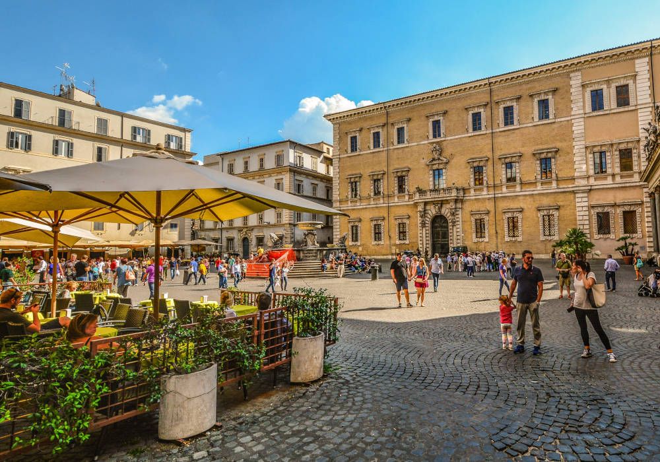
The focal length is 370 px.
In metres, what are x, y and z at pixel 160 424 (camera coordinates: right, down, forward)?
(-1.66, 1.89, 3.62)

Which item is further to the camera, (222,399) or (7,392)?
(222,399)

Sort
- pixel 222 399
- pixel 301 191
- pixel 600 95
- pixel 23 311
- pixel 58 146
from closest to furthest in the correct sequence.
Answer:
pixel 222 399 < pixel 23 311 < pixel 600 95 < pixel 58 146 < pixel 301 191

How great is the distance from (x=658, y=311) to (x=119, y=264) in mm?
17882

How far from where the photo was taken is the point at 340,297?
14906mm

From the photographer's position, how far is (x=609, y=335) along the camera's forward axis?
301 inches

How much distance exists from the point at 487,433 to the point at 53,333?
16.9ft

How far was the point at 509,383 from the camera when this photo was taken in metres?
5.12

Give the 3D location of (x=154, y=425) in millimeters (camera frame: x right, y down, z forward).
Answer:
(-1906, 2106, 4023)

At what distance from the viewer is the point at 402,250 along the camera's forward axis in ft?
124

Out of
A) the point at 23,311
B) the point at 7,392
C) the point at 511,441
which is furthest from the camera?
the point at 23,311

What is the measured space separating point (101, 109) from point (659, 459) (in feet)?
153

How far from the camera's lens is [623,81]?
2930 cm

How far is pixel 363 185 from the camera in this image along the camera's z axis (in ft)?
134

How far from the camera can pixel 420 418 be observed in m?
4.14

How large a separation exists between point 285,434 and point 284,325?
1752mm

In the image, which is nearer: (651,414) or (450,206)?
(651,414)

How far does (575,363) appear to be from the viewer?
5906 millimetres

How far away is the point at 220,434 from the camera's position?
3816 millimetres

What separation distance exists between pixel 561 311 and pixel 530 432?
8207mm

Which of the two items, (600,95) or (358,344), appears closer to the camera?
(358,344)

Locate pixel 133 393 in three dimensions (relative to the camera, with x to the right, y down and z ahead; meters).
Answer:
(-1.92, 1.59, 3.63)

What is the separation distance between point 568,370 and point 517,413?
6.53 feet
